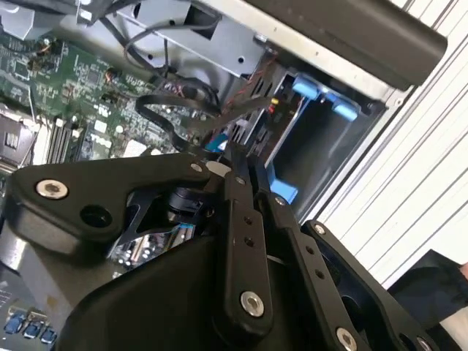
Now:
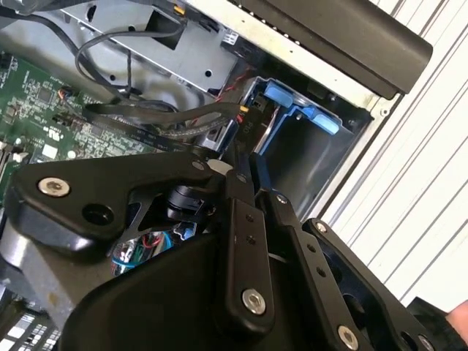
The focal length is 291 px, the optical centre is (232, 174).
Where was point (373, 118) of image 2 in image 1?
[387, 108]
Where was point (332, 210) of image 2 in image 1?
[353, 174]
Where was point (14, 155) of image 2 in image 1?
[74, 131]
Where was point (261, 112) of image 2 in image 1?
[289, 103]
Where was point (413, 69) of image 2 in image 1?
[428, 63]
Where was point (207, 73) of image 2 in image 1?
[240, 59]
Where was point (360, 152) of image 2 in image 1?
[375, 136]
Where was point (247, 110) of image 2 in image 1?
[277, 102]
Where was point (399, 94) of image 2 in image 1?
[413, 86]
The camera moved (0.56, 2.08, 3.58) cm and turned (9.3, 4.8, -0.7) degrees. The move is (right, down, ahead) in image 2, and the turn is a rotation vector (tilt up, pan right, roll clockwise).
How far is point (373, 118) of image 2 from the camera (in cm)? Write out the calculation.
In image 1: (387, 108)
Lens distortion: small
Without the rotation = (387, 108) rotated by (-9.3, -4.8, 0.7) degrees = (354, 160)
Disparity in y = 160 − 118 = 42 px
Pixels from centre = 160 − 174 = -14 px
Depth = (focal length × move down − pixels from centre × move ahead) ÷ disparity = (291 × 2.08 − (-14) × 3.58) ÷ 42 = (605.28 − (-50.12)) ÷ 42 = 655.4 ÷ 42 = 15.6 cm
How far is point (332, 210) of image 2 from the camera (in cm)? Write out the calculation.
In image 1: (353, 174)
Lens distortion: small
Without the rotation = (353, 174) rotated by (-9.3, -4.8, 0.7) degrees = (326, 222)
Disparity in y = 222 − 210 = 12 px
Pixels from centre = 222 − 174 = 48 px
Depth = (focal length × move down − pixels from centre × move ahead) ÷ disparity = (291 × 2.08 − 48 × 3.58) ÷ 12 = (605.28 − 171.84) ÷ 12 = 433.44 ÷ 12 = 36.1 cm
